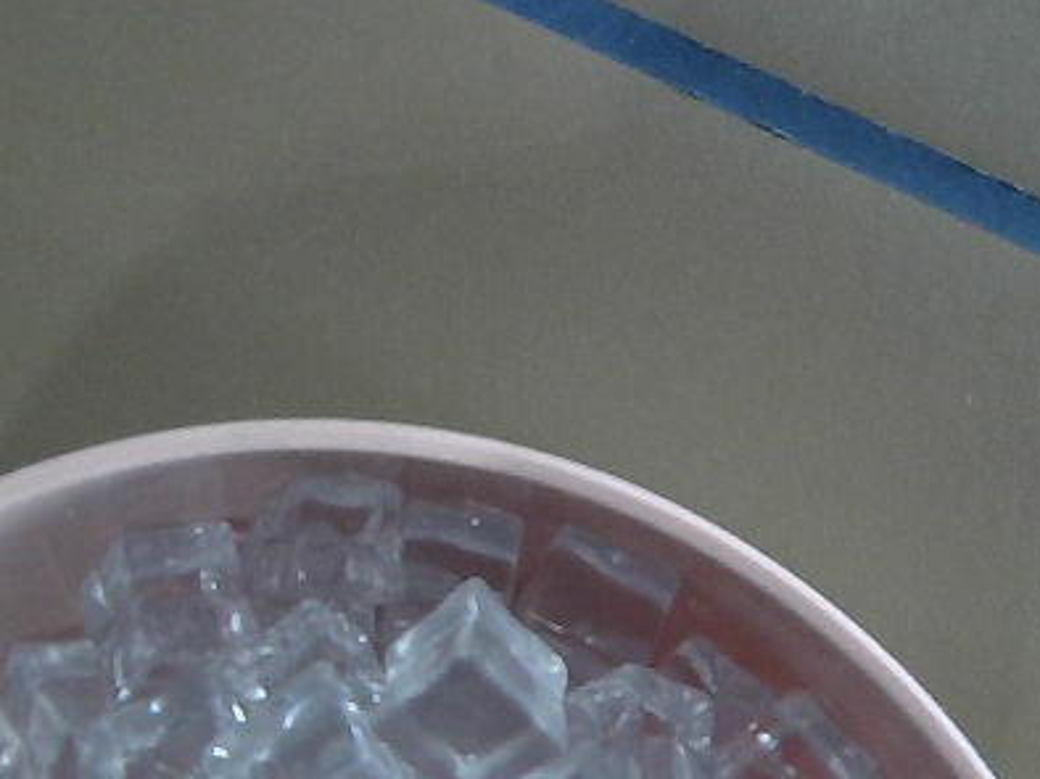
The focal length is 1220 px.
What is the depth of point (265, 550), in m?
0.196
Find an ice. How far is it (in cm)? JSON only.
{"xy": [159, 600], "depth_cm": 19.5}
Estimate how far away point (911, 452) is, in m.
0.242
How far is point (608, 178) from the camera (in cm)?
24.1
